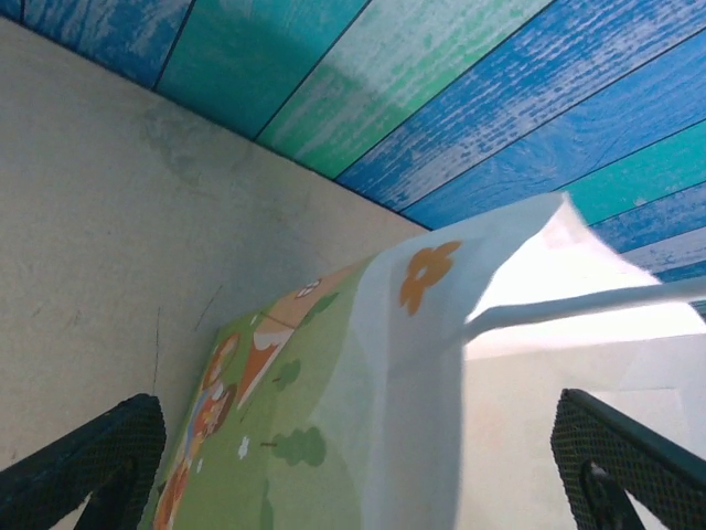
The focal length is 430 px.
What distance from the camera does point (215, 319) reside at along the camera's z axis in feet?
1.063

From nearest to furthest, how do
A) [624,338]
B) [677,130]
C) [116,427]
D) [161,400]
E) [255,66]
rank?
[116,427], [624,338], [161,400], [255,66], [677,130]

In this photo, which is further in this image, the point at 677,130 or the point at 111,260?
the point at 677,130

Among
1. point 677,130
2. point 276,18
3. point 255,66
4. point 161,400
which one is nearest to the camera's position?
point 161,400

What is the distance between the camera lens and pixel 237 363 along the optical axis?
0.245 meters

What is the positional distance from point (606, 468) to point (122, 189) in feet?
1.079

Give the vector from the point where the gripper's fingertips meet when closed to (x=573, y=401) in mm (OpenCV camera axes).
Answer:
(43, -6, -9)

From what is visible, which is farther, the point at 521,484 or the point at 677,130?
the point at 677,130

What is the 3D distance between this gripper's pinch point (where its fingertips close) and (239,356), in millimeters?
168

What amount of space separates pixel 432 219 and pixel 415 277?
1.302 feet

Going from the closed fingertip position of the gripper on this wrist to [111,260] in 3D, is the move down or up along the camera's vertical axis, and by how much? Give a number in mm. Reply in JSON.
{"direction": "up", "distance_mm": 37}

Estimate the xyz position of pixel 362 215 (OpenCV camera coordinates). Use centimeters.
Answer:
(0.8, -5.2, 45.3)

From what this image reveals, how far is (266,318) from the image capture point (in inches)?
9.82

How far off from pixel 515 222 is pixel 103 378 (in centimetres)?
26.4

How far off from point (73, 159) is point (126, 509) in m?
0.287

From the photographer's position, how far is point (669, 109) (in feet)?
1.178

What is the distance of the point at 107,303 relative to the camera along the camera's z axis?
0.926 ft

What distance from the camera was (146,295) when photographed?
0.299 meters

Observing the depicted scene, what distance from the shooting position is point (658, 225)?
0.511 meters

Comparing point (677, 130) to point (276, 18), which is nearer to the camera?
point (276, 18)

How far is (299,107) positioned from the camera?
0.380 metres

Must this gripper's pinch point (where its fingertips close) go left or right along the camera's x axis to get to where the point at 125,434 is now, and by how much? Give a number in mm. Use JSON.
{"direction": "left", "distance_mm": 44}

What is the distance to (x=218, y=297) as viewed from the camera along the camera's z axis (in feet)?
1.085

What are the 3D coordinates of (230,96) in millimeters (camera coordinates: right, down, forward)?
(-108, -146, 371)

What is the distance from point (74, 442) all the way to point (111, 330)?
23.7 cm

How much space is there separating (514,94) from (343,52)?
0.476 feet

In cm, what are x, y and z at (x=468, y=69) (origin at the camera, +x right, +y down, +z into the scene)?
(8.9, -15.4, 33.6)
